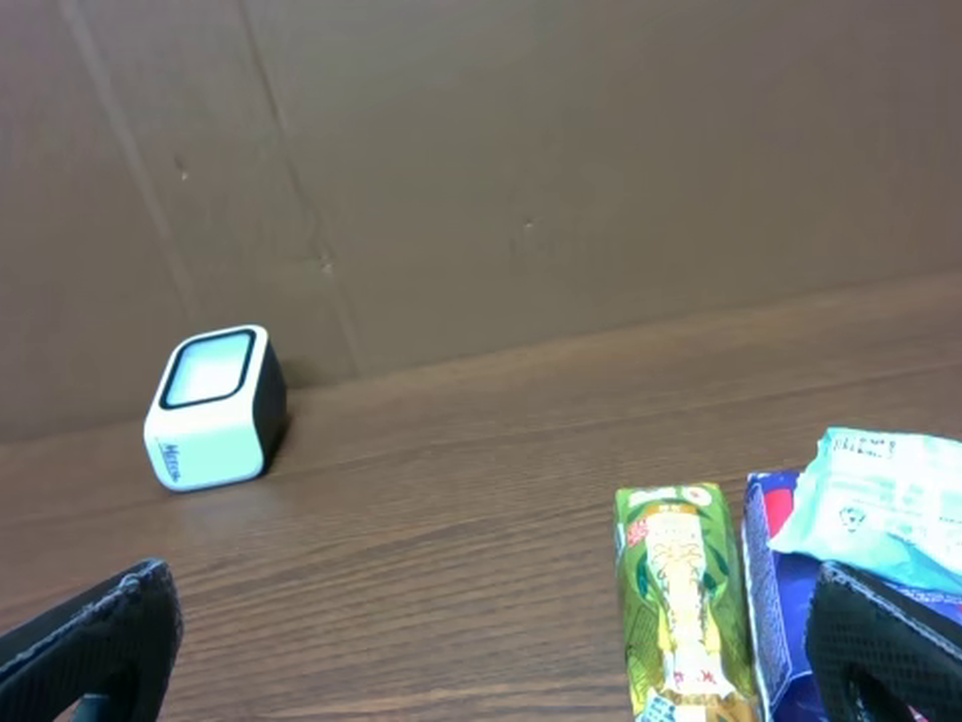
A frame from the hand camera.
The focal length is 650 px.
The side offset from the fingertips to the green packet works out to eight centimetres right.
